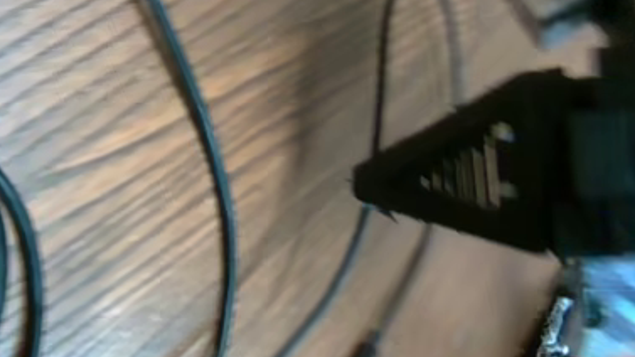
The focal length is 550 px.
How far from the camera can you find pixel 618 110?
7.09 inches

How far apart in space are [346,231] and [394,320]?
8.0 centimetres

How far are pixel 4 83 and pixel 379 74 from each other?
194mm

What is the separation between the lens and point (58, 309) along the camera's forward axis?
163 mm

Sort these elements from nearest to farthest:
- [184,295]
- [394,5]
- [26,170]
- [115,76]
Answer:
1. [26,170]
2. [115,76]
3. [184,295]
4. [394,5]

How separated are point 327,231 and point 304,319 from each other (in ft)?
0.143

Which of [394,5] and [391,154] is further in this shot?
[394,5]

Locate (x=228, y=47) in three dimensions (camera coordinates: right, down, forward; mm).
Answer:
(-35, -50, 211)

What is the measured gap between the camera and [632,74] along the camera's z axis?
0.179 m

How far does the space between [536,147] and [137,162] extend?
0.140 m

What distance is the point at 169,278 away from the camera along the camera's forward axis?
0.196m

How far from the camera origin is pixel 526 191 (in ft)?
0.667

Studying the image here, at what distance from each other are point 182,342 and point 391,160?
0.111 metres

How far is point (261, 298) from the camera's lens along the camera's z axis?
0.236 metres

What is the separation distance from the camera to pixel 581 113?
0.189 m

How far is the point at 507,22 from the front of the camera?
0.426 m

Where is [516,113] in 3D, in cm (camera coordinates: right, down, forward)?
(7.1, -2.3, 20.5)

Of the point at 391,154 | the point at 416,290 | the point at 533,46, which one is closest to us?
the point at 391,154

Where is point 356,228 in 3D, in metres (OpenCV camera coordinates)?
(0.019, 0.026, 0.289)

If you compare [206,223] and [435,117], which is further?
[435,117]

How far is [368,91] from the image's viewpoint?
28.8cm

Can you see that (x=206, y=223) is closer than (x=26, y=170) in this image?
No

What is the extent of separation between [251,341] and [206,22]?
5.20 inches
